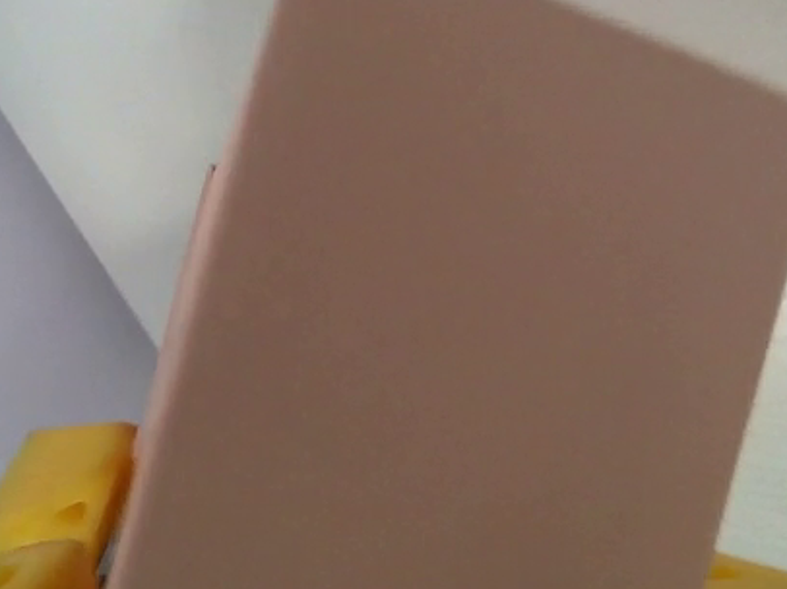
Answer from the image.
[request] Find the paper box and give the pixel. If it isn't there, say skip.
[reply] (487, 365)
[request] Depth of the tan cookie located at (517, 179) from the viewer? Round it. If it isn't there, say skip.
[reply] skip
